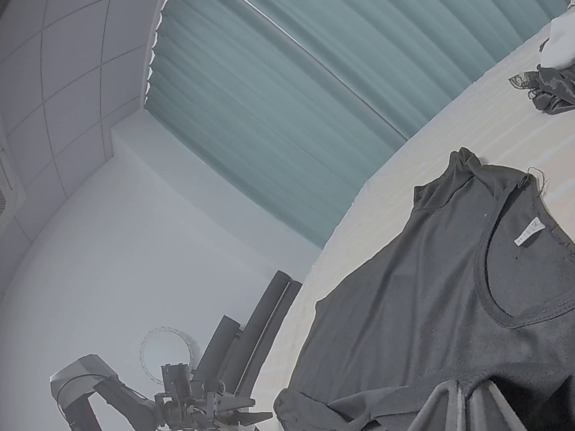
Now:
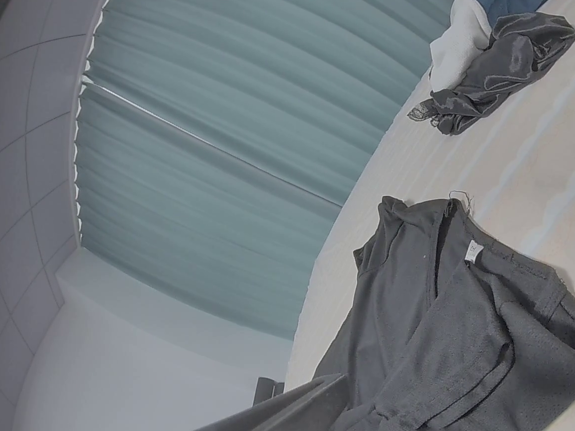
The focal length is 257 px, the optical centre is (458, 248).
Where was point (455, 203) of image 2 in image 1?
[530, 178]
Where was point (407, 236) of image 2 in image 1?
[473, 190]
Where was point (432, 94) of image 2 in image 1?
[539, 68]
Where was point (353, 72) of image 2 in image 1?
[458, 14]
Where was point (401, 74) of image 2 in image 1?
[506, 32]
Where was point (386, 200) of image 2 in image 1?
[463, 151]
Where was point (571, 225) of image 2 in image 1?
out of view
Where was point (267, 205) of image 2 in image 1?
[336, 116]
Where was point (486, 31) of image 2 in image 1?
out of view
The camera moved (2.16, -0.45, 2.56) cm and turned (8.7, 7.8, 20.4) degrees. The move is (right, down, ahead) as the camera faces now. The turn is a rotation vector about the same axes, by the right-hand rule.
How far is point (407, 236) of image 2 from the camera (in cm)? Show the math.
Same point in image 1: (473, 190)
Lens distortion: small
Corrected for the turn = (473, 190) rotated by (-8.7, -7.8, -20.4) degrees = (425, 234)
Shift in x = 425 − 407 = 18 px
Pixels from centre = 425 − 458 = -33 px
Depth = (focal length × move right − pixels from centre × move ahead) ÷ shift = (257 × 2.16 − (-33) × 2.56) ÷ 18 = (555.12 − (-84.48)) ÷ 18 = 639.6 ÷ 18 = 35.5 cm
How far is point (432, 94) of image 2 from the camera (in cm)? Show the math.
Same point in image 1: (539, 68)
Lens distortion: too large to triangulate
Depth ≈ 35.8 cm
